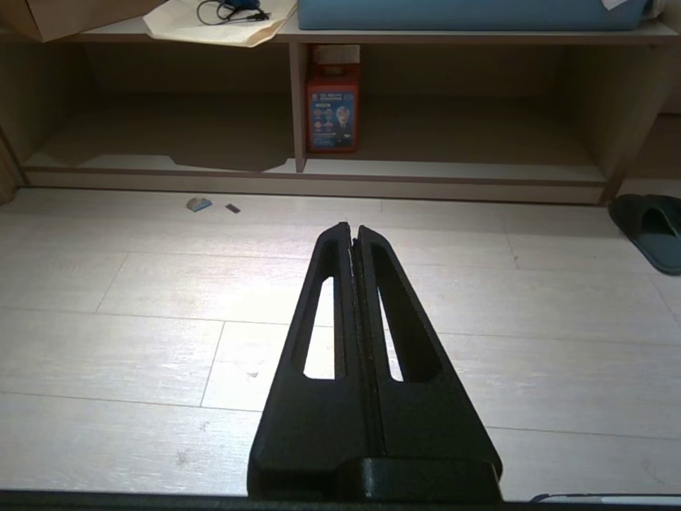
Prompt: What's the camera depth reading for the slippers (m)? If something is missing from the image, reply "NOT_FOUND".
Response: approx. 1.15m

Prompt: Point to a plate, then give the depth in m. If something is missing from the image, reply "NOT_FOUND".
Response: NOT_FOUND

